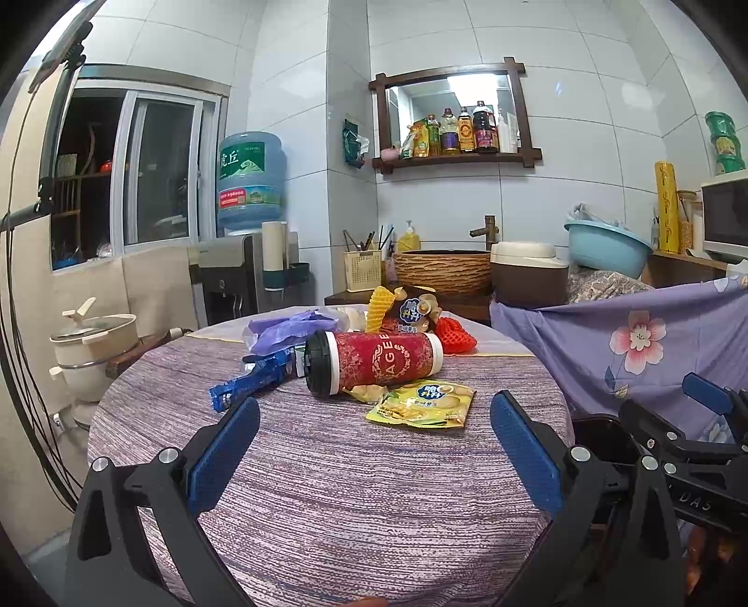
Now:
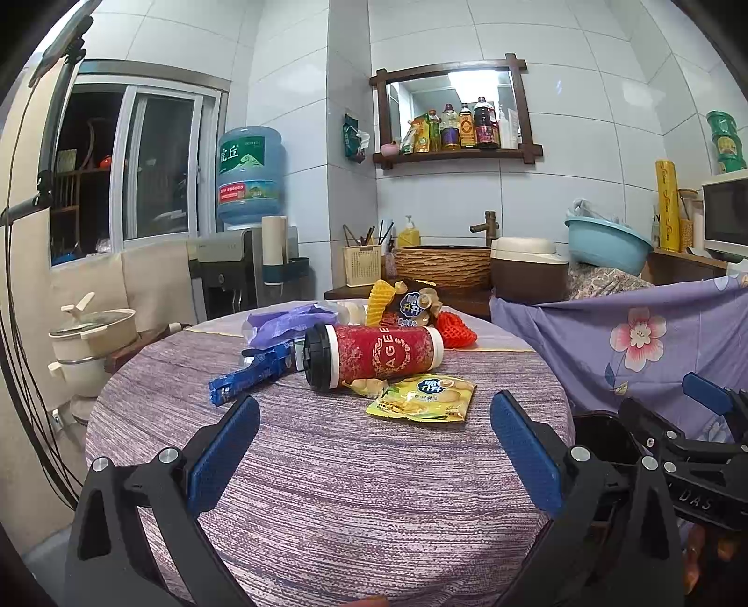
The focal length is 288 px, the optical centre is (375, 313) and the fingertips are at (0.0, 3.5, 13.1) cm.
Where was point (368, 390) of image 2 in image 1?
[368, 396]
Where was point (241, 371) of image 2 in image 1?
[243, 377]
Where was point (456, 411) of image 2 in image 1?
[456, 416]
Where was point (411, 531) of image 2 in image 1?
[410, 535]
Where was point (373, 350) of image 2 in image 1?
[373, 357]
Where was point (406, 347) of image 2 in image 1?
[405, 353]
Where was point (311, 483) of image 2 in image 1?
[312, 488]
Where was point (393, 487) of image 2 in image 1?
[393, 493]
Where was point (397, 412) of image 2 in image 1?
[397, 418]
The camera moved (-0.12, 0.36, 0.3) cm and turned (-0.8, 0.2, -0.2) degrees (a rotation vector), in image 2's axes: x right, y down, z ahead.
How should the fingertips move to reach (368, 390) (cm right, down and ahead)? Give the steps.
In image 1: (368, 396)
Lens distortion: small
Corrected for the turn = (368, 396) rotated by (0.8, -0.2, 0.2) degrees = (367, 392)
Disparity in y = 392 - 390 = 2 px, too small to triangulate
Estimated depth ≈ 34.1 cm
Right of the camera ≈ -0.9 cm
Down from the camera ≈ 9.4 cm
Offset = (right, down, depth) - fingertips = (-0.9, 9.4, 34.1) - (0.0, 3.5, 13.1) = (-0.9, 5.9, 21.0) cm
Would the fingertips close on that exact spot? no
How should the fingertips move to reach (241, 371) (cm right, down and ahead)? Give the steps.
In image 1: (243, 377)
Lens distortion: small
Corrected for the turn = (243, 377) rotated by (0.8, -0.2, 0.2) degrees = (242, 372)
Disparity in x = 242 - 241 = 1 px, too small to triangulate
Estimated depth ≈ 33.3 cm
Right of the camera ≈ -17.0 cm
Down from the camera ≈ 7.4 cm
Offset = (right, down, depth) - fingertips = (-17.0, 7.4, 33.3) - (0.0, 3.5, 13.1) = (-17.0, 3.9, 20.2) cm
Would the fingertips close on that exact spot? no
